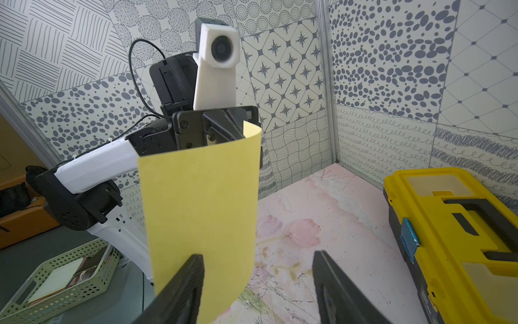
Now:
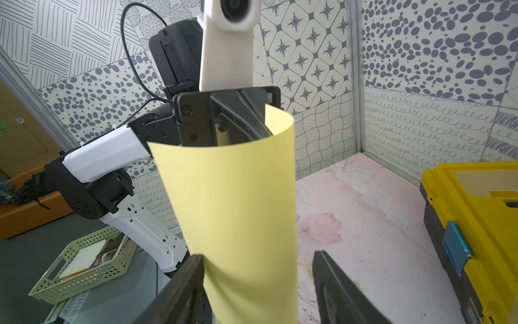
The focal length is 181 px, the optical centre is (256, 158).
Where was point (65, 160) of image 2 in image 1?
[58, 171]
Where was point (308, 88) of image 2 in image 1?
[288, 105]
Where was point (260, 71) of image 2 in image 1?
[244, 90]
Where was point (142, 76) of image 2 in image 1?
[131, 92]
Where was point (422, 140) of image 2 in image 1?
[385, 151]
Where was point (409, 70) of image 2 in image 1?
[370, 92]
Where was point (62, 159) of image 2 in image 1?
[54, 171]
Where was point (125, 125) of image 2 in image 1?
[123, 138]
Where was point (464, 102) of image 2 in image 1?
[413, 119]
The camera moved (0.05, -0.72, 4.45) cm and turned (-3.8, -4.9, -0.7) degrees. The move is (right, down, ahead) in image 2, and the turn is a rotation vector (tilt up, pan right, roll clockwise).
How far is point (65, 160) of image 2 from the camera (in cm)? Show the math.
Match in image 1: (58, 171)
Lens distortion: small
Corrected for the turn = (58, 171) rotated by (3.8, 4.9, 0.7) degrees = (89, 156)
Shift in x = 89 - 65 = 24 px
Pixels from centre = 89 - 256 = -167 px
Depth = (focal length * move right - pixels from centre * move ahead) / shift = (181 * 0.05 - (-167) * 4.45) / 24 = (9.05 - (-743.15)) / 24 = 752.2 / 24 = 31.3 cm
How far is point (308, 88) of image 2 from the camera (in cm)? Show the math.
Match in image 1: (288, 105)
Lens distortion: small
Corrected for the turn = (288, 105) rotated by (3.8, 4.9, 0.7) degrees = (306, 91)
Shift in y = 91 - 88 = 3 px, too small to triangulate
Depth ≈ 69.9 cm
